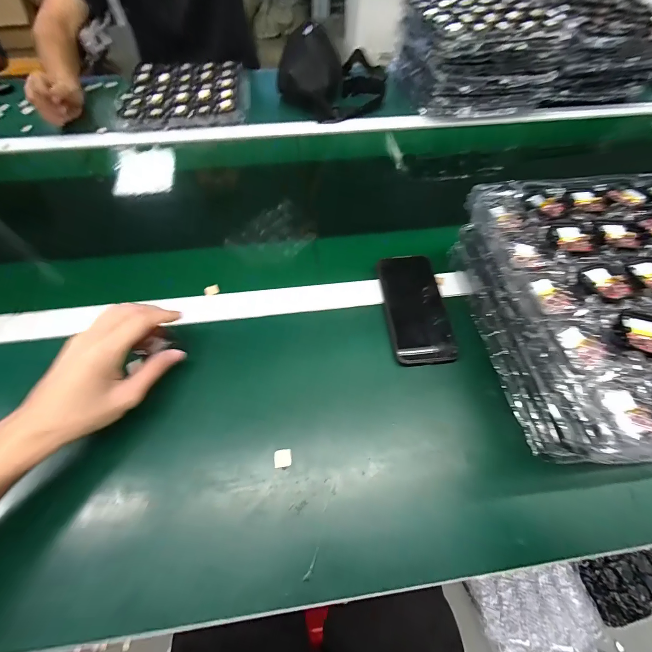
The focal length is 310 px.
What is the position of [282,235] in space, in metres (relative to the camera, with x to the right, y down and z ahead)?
(-0.165, -0.346, 1.177)

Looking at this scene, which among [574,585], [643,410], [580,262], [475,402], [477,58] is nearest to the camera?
[643,410]

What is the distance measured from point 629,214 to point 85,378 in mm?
581

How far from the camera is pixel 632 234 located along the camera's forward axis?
0.33 m

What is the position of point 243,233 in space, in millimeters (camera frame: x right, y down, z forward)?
(-297, -332, 1114)

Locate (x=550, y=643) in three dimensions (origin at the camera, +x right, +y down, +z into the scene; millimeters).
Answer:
(537, 759, 740)

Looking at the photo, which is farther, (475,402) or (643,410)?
(475,402)

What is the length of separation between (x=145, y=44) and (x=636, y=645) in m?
1.98

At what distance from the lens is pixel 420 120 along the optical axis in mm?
670

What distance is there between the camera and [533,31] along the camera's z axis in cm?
58.4

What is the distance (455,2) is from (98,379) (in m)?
0.99

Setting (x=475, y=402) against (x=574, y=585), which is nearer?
(x=475, y=402)

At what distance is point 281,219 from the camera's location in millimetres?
1154

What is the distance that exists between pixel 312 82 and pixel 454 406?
0.68 metres

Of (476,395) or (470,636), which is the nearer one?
(476,395)

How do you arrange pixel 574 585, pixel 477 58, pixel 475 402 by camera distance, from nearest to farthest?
pixel 475 402 → pixel 477 58 → pixel 574 585

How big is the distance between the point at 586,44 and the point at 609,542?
87.6 centimetres

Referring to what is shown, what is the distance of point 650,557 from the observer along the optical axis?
847 mm

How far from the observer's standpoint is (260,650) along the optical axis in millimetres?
364

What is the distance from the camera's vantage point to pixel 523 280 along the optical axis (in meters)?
0.30

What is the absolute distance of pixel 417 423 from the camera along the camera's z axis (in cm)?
38.5

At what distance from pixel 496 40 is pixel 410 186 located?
0.33m

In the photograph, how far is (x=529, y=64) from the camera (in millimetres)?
650
